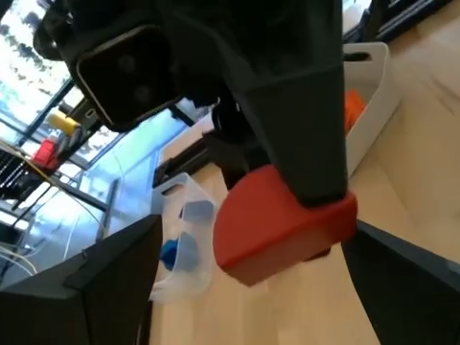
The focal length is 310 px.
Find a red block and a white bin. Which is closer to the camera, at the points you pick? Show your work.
Red block: at (272, 233), depth ≈ 8.6 cm
White bin: at (194, 263), depth ≈ 47.8 cm
Depths: 8.6 < 47.8
Closer: red block
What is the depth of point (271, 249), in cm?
8.7
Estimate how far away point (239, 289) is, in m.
0.454
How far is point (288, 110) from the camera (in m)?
0.095
